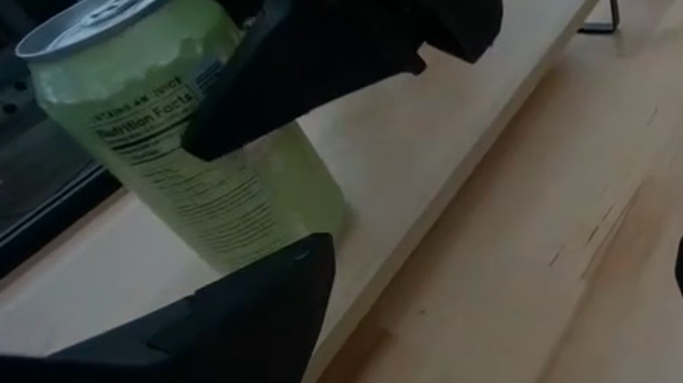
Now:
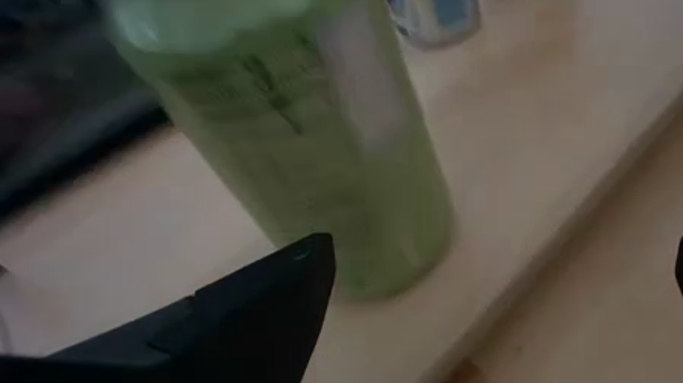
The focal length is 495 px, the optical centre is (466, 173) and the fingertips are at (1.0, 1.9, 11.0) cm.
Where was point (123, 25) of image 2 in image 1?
[44, 86]
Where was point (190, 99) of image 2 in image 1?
[101, 134]
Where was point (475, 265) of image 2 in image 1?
[373, 238]
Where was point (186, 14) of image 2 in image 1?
[88, 73]
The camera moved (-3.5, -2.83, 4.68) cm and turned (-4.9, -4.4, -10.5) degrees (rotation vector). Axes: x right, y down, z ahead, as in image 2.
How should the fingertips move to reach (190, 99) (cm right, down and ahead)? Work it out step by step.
Same point in image 1: (101, 134)
Lens distortion: small
Without the rotation = (101, 134) rotated by (4.9, 4.4, 10.5) degrees = (168, 34)
Disparity in y = 34 - 99 = -65 px
Pixels from centre = 34 - 173 = -139 px
Depth = (focal length * move down - pixels from centre * move ahead) / disparity = (495 * (-2.83) - (-139) * 4.68) / (-65) = (-1400.85 - (-650.52)) / (-65) = -750.33 / (-65) = 11.5 cm
Right of the camera = (x - centre x) * depth / focal length = (190 - 466) * 11.5 / 495 = -6.4 cm
Down from the camera = (y - centre y) * depth / focal length = (99 - 173) * 11.5 / 495 = -1.7 cm
From the fingertips = (right, down, depth) - fingertips = (-6.4, -1.7, 11.5) - (1.0, 1.9, 11.0) = (-7.4, -3.6, 0.5) cm
Would the fingertips close on that exact spot? no
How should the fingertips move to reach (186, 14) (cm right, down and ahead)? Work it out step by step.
Same point in image 1: (88, 73)
Lens distortion: small
Without the rotation = (88, 73) rotated by (4.9, 4.4, 10.5) degrees = (163, -28)
Disparity in y = -28 - 14 = -42 px
Pixels from centre = -28 - 173 = -201 px
Depth = (focal length * move down - pixels from centre * move ahead) / disparity = (495 * (-2.83) - (-201) * 4.68) / (-42) = (-1400.85 - (-940.68)) / (-42) = -460.17 / (-42) = 11.0 cm
Right of the camera = (x - centre x) * depth / focal length = (186 - 466) * 11.0 / 495 = -6.2 cm
Down from the camera = (y - centre y) * depth / focal length = (14 - 173) * 11.0 / 495 = -3.5 cm
From the fingertips = (right, down, depth) - fingertips = (-6.2, -3.5, 11.0) - (1.0, 1.9, 11.0) = (-7.2, -5.4, 0.0) cm
Would the fingertips close on that exact spot? no
